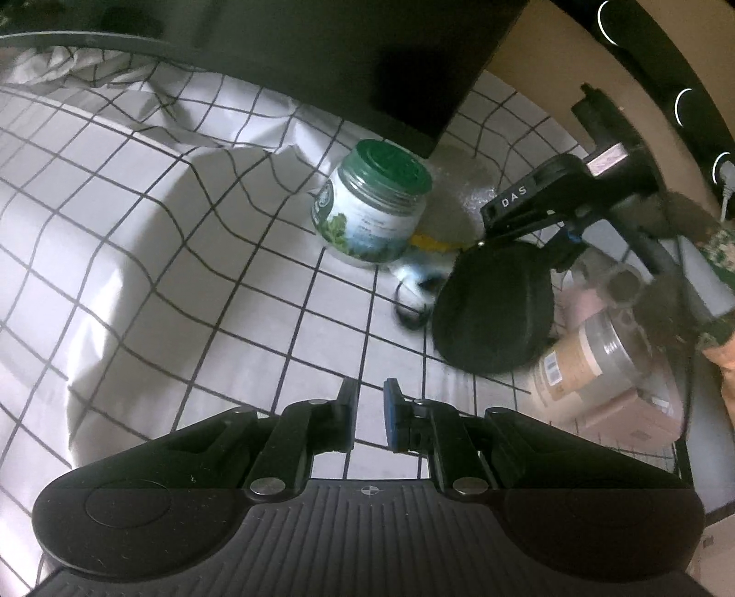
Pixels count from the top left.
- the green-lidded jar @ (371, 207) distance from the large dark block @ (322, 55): 0.13 metres
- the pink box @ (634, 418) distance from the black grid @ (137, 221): 0.48 metres
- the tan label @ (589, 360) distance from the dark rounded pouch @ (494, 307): 0.09 metres
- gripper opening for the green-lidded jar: 0.07 metres
